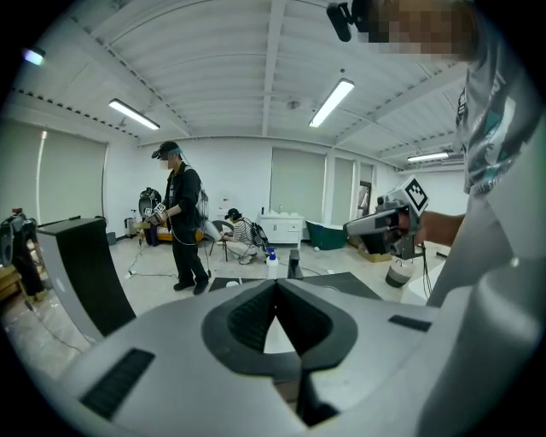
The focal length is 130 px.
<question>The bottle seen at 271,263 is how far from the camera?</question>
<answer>It's 21.4in away.</answer>
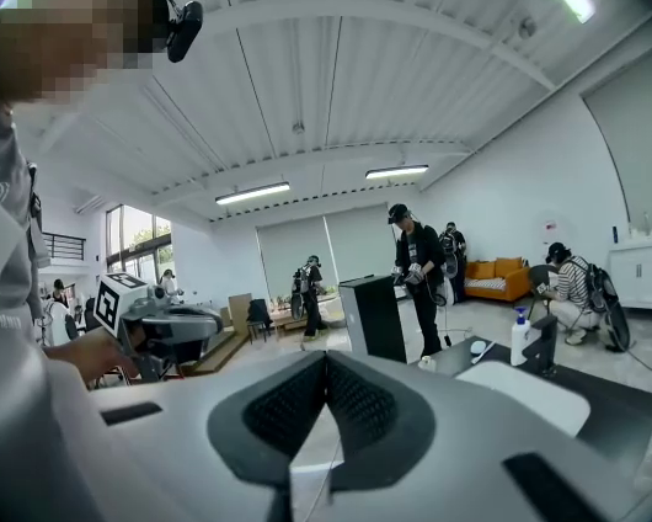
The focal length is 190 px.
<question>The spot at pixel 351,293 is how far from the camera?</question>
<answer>It's 55.9in away.</answer>
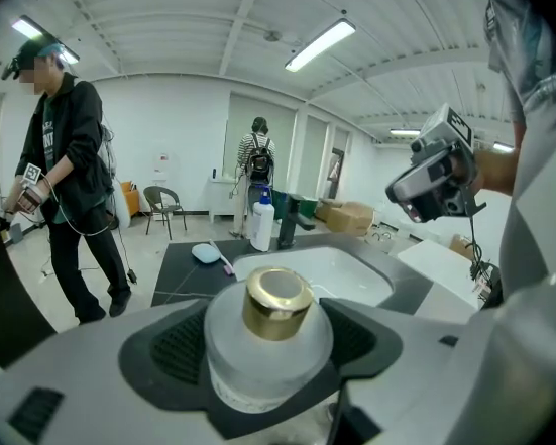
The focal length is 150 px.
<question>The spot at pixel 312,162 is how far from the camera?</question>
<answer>It's 144.3in away.</answer>
